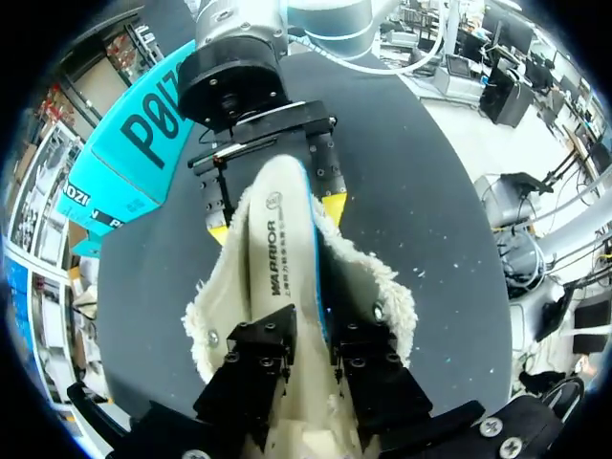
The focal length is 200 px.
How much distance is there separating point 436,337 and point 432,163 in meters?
0.184

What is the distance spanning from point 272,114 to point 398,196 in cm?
13.9

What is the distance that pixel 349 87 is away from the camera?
0.264 metres

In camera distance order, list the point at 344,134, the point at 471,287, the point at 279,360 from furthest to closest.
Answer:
1. the point at 344,134
2. the point at 471,287
3. the point at 279,360

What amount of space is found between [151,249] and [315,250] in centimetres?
24.7

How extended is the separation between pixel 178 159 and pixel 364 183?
30.1 centimetres

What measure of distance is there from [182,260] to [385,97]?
0.366m

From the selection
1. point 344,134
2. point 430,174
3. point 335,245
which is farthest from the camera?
point 344,134

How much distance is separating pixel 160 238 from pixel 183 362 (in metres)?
0.165

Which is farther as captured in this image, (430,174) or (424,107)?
(424,107)

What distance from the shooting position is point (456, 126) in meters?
1.115

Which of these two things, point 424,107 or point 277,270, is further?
point 424,107

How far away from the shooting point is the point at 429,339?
13.8 cm

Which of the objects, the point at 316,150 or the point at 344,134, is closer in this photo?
the point at 316,150

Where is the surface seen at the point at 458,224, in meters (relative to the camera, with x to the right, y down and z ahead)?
(0.146, -0.013, 0.168)

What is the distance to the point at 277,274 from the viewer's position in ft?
0.432

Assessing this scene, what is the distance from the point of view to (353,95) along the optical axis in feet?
0.834

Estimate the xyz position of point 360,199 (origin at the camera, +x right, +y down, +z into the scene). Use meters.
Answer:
(0.044, -0.036, 0.191)

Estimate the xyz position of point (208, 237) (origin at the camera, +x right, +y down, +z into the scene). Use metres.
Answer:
(-0.118, 0.001, 0.204)

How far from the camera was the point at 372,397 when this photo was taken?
1.98 inches

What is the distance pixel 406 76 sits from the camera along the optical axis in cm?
127.7

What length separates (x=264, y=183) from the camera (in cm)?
15.2

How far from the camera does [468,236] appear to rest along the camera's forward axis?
0.162 metres
